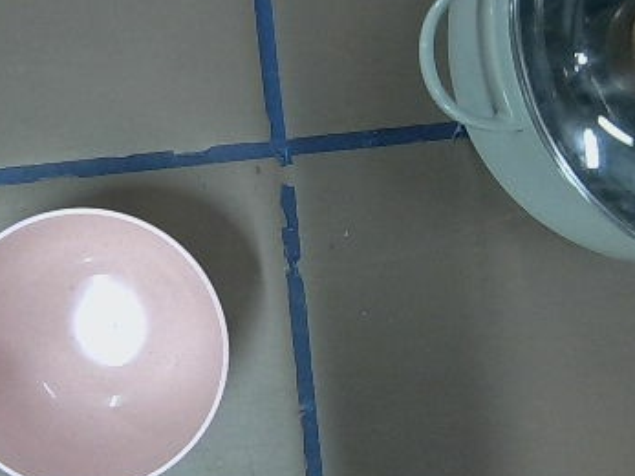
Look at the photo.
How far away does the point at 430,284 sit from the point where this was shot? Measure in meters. 0.51 meters
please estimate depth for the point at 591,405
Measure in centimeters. 52 centimeters
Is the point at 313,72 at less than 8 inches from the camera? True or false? False
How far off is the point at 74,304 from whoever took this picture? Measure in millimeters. 487 millimeters
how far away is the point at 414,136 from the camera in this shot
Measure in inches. 19 inches
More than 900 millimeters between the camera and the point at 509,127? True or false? False
